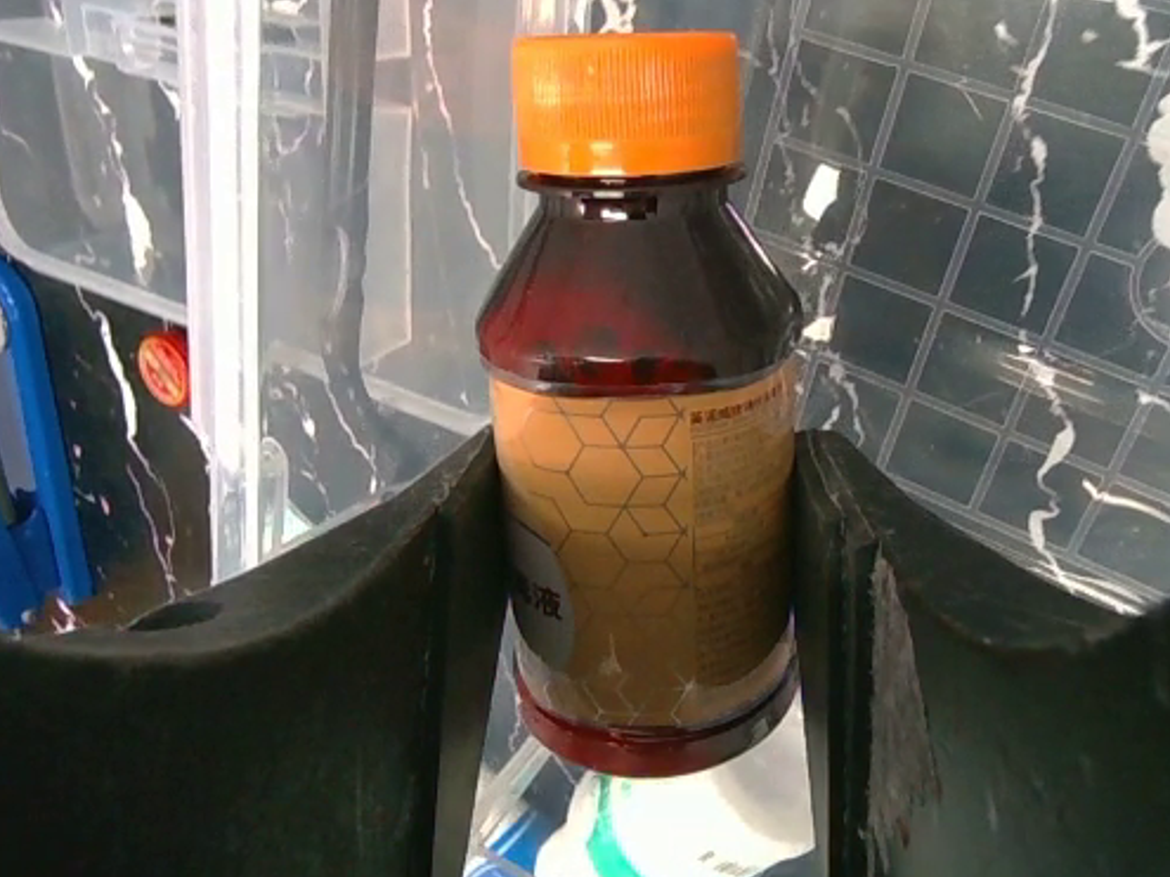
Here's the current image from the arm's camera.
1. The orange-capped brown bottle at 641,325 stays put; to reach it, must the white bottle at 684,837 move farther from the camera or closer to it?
closer
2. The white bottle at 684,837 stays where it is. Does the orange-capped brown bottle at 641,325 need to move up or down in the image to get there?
down
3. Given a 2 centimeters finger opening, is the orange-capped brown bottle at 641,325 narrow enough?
No
